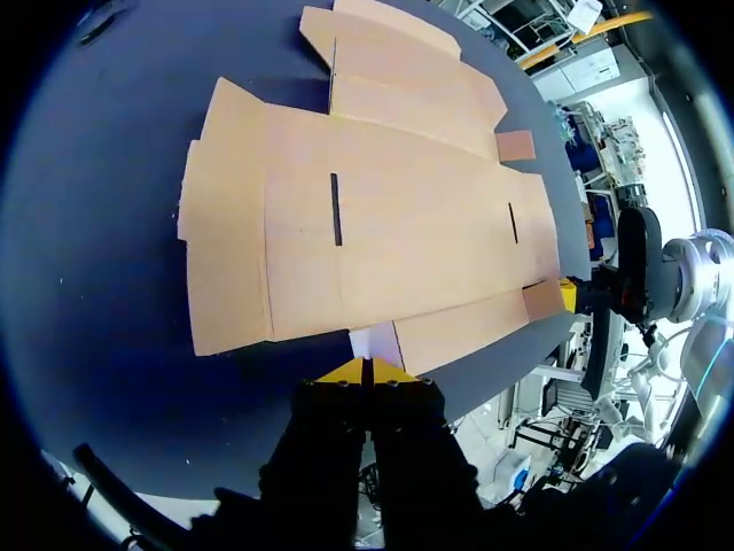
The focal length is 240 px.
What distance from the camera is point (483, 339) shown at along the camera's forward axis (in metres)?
0.174

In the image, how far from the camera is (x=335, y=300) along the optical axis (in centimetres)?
12.8

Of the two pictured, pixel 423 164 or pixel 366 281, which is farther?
pixel 423 164

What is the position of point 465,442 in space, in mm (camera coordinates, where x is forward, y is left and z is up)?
(1216, -641, -1155)

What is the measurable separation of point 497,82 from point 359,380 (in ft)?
1.521

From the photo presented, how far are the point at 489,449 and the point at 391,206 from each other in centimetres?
211.9

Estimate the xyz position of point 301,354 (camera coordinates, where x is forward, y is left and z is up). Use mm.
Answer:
(119, 36, -45)

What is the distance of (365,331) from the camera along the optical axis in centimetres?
13.4

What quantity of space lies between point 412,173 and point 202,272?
14.4 cm

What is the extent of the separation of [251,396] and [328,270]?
0.082 meters

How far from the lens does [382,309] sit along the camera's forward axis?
0.141 m

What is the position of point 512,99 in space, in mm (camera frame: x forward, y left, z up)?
(289, -250, 297)

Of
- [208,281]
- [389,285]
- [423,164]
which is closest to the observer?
[208,281]

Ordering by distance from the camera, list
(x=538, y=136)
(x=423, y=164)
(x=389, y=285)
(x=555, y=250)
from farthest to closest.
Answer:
1. (x=538, y=136)
2. (x=555, y=250)
3. (x=423, y=164)
4. (x=389, y=285)

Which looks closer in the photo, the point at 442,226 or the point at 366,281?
the point at 366,281

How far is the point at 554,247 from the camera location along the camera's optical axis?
23.3cm

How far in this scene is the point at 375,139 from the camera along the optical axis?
149 millimetres

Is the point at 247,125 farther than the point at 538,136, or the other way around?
the point at 538,136

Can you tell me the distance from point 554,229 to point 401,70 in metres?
0.252

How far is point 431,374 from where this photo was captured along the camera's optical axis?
158mm

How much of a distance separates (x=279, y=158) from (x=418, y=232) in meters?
0.098

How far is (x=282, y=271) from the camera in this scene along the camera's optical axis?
0.116 metres

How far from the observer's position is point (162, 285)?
8.9cm
